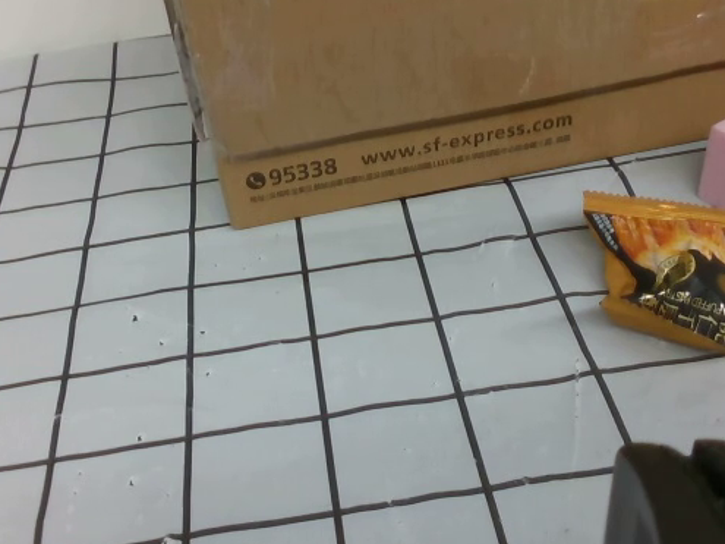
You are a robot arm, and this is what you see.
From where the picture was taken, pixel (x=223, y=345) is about 345 mm away.
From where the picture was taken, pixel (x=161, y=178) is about 441 mm away.
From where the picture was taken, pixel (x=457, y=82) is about 367 mm away.
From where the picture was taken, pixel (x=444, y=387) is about 318 mm away.
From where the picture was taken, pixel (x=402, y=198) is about 406 mm away.
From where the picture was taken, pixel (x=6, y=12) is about 541 mm away.
